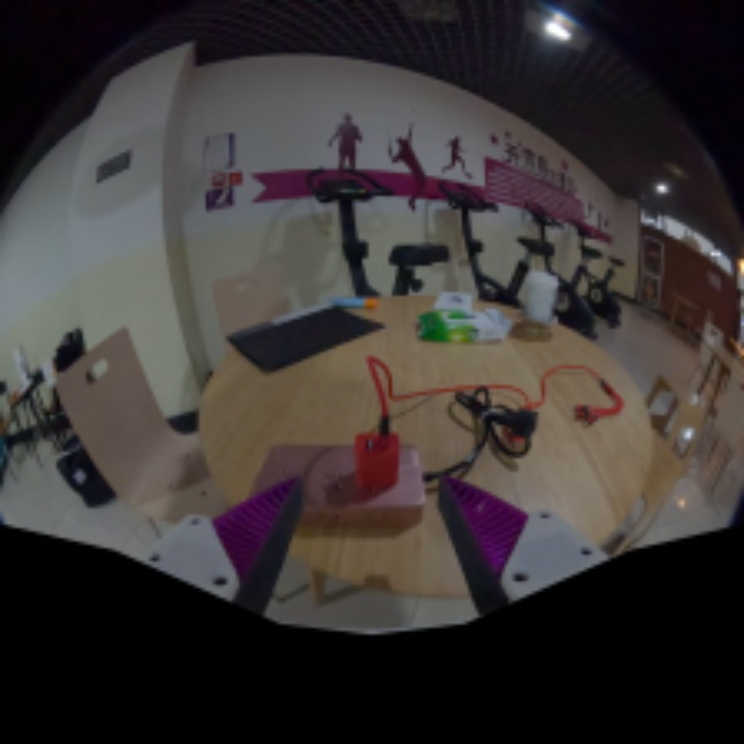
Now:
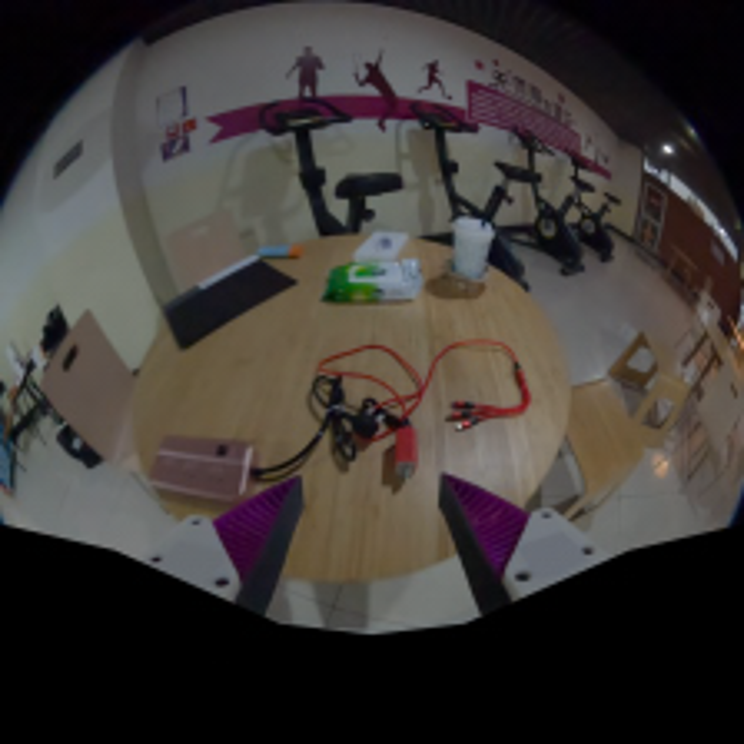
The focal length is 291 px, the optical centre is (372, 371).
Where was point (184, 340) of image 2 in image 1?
[265, 365]
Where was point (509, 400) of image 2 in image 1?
[608, 404]
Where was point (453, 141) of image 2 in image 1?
[475, 220]
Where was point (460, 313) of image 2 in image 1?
[543, 351]
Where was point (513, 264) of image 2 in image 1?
hidden
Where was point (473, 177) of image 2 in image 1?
[492, 258]
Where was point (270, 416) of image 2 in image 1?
[412, 428]
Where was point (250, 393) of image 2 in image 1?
[378, 409]
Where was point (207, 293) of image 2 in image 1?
[283, 329]
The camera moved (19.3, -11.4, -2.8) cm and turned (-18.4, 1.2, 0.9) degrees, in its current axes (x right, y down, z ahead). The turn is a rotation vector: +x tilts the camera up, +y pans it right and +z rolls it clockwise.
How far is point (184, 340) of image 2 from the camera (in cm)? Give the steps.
Same point in image 1: (265, 365)
Lens distortion: too large to triangulate
Depth by eye: about 53.0 cm
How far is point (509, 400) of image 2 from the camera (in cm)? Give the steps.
Same point in image 1: (608, 404)
Lens distortion: too large to triangulate
Depth by eye: about 41.3 cm
